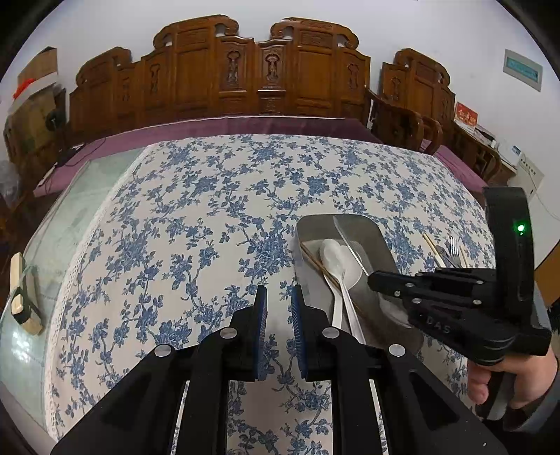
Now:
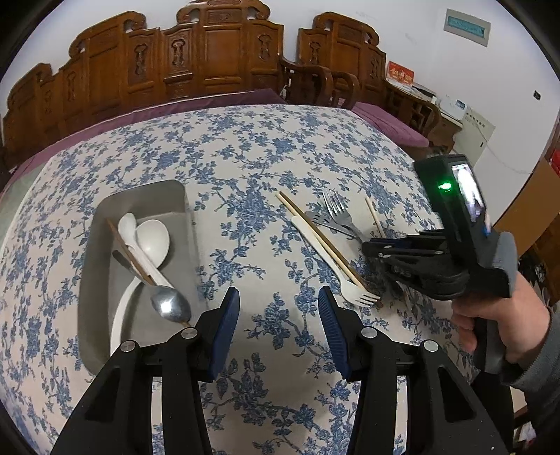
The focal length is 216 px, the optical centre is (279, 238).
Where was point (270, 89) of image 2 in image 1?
[356, 119]
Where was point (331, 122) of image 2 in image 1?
[428, 170]
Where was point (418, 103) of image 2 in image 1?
[482, 148]
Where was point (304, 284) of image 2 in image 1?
hidden
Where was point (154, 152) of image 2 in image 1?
[298, 173]
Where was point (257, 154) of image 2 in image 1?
[390, 197]
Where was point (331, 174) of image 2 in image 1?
[441, 224]
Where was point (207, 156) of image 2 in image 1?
[353, 191]
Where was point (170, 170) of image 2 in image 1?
[325, 197]
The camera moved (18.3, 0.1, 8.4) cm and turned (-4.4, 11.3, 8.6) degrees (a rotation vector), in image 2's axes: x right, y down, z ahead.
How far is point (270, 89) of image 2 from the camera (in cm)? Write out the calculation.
Match in image 1: (356, 119)
Lens distortion: too large to triangulate
Depth by eye ≈ 103.3 cm
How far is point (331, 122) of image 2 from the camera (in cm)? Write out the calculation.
Match in image 1: (428, 170)
Lens distortion: too large to triangulate
Depth by eye ≈ 54.3 cm
